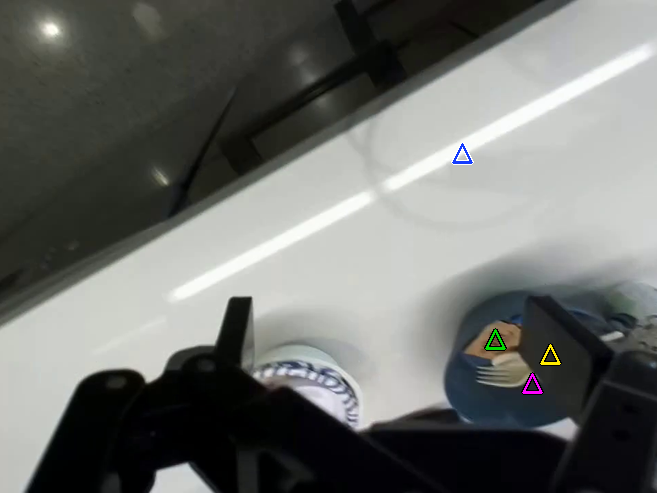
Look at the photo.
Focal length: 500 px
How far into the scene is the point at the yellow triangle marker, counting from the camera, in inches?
5.8 inches

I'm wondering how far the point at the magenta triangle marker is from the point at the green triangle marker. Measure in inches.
3.0 inches

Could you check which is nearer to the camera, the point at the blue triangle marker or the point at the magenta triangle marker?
the point at the blue triangle marker

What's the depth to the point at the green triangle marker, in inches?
22.3 inches

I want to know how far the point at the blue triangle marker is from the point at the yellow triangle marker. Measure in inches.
13.5 inches

